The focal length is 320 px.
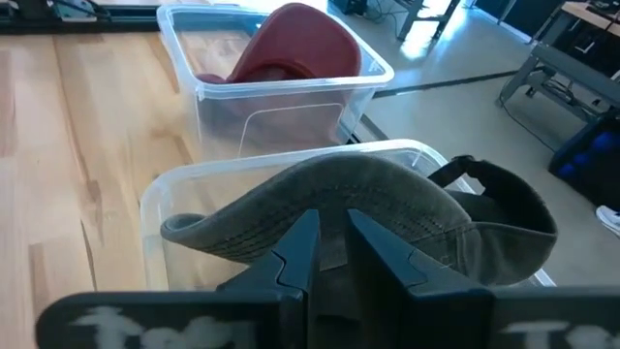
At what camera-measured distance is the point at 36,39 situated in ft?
1.646

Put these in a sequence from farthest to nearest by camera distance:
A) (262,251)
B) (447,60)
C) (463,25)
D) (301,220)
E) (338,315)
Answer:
(463,25) → (447,60) → (338,315) → (262,251) → (301,220)

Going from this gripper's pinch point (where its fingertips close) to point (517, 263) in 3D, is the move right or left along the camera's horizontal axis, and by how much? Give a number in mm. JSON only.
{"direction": "right", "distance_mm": 111}

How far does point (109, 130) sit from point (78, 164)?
6.6cm

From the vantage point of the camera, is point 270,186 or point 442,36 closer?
point 270,186

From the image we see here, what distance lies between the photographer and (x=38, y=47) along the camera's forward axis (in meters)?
0.489

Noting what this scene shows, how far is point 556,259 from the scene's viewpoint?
69.38 inches

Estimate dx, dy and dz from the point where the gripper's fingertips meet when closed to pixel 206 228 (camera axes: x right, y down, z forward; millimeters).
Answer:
(-55, 4, 27)

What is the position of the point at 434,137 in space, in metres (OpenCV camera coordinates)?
(0.919, -0.280, 2.314)

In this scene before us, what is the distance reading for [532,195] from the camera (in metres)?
0.205

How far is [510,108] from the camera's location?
2952 mm

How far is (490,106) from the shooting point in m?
2.894

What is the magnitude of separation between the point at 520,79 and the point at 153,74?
3.275m

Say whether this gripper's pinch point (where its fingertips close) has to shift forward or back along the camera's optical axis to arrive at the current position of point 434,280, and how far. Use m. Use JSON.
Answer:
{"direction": "back", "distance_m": 0.048}

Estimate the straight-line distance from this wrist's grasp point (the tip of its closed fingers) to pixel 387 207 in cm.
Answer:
4.8

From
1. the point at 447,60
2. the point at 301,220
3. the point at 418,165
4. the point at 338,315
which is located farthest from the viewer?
the point at 447,60

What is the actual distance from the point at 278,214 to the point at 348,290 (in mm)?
69

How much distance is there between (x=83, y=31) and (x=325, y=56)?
432 mm

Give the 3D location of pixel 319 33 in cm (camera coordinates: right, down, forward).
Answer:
(1.4, -19.7, 43.7)

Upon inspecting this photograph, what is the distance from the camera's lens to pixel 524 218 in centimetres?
20.6

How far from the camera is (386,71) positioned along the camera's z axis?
40.0cm

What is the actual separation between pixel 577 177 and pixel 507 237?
2.718 metres

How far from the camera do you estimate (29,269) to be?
0.284 meters

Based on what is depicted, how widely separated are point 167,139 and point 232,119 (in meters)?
0.140

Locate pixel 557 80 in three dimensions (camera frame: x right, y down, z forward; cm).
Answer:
(229.6, -87.3, 289.0)

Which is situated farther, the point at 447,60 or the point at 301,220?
the point at 447,60

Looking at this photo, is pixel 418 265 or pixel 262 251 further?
pixel 262 251
